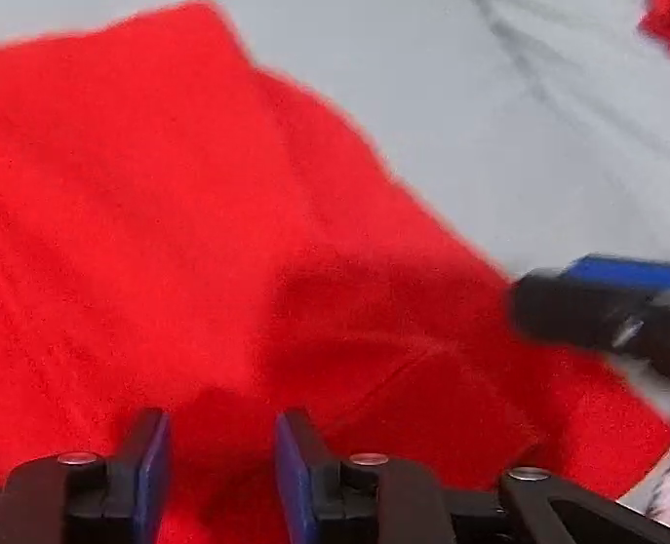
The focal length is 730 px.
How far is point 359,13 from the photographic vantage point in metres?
0.459

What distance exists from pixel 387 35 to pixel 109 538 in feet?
1.340

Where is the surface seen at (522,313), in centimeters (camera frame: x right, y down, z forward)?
(5.2, 1.1, 19.5)

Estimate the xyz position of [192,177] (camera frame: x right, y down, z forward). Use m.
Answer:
(-0.051, -0.034, 0.257)

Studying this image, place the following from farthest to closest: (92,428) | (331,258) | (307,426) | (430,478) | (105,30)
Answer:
(105,30)
(331,258)
(92,428)
(307,426)
(430,478)

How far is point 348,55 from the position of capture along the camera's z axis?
1.374ft

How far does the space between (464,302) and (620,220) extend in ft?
0.603

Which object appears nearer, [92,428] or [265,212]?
[92,428]

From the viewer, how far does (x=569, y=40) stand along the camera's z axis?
49.3 centimetres

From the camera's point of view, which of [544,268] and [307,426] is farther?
[544,268]

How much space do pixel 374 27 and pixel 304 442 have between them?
1.245ft

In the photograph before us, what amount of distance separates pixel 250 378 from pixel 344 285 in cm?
4.6

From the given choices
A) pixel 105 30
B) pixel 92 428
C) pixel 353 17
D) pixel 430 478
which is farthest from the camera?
pixel 353 17

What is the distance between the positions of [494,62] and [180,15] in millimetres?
251

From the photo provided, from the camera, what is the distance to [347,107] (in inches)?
14.84

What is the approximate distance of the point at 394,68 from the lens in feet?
1.381

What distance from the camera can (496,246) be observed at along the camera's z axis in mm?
332

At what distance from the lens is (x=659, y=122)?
0.441m

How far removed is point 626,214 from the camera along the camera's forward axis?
1.311 ft

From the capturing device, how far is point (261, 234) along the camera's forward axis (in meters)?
0.246

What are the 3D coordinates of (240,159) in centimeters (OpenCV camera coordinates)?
(-3.4, -4.2, 26.4)

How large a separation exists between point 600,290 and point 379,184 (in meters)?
0.125

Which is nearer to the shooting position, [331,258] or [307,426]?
[307,426]
